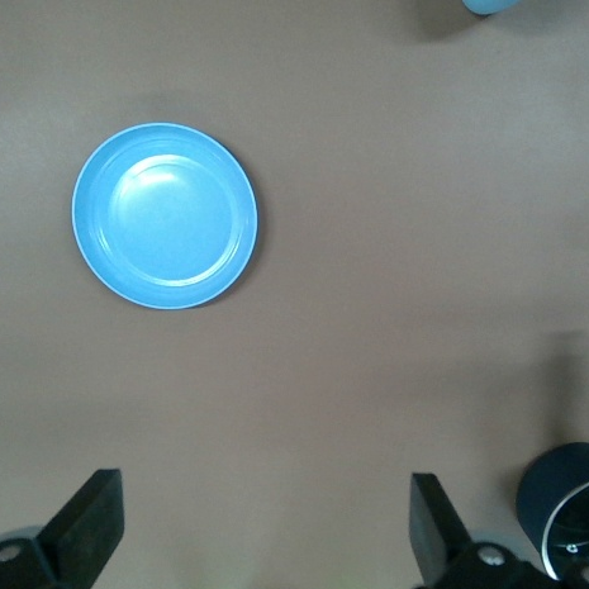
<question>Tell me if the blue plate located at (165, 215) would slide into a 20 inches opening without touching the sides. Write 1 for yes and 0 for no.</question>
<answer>1</answer>
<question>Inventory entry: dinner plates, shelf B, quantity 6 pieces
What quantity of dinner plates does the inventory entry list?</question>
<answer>6 pieces</answer>
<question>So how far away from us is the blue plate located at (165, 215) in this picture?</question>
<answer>Estimated at 21.6 inches.</answer>
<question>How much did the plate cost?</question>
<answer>The photo can't show what the plate cost.</answer>
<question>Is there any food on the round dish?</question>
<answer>No, it's empty.</answer>
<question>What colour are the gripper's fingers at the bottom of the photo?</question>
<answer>The gripper's fingers are black.</answer>
